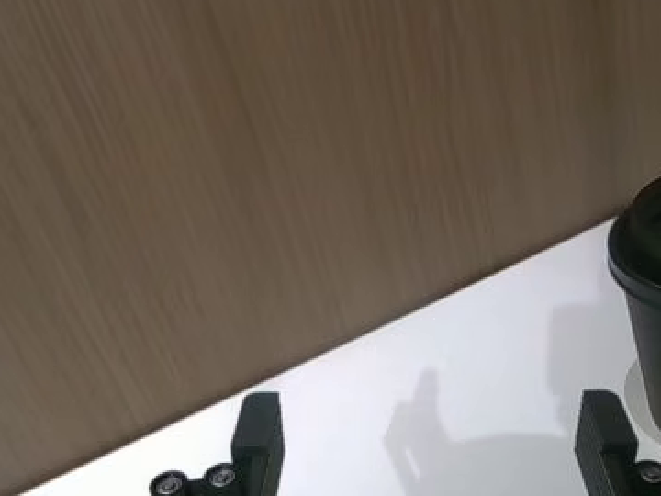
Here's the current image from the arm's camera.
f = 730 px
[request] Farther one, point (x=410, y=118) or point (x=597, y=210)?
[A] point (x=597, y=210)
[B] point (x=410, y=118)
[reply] [A] point (x=597, y=210)
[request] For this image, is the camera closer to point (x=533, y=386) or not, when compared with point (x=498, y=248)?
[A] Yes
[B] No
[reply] [A] Yes
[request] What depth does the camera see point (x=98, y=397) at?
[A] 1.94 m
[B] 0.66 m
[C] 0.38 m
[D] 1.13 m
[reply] [C] 0.38 m
